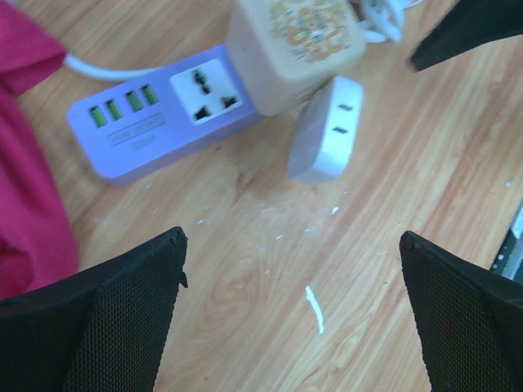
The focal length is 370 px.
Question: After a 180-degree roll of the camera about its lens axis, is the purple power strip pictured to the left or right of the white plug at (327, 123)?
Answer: Right.

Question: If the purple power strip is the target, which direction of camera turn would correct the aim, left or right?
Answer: Left.

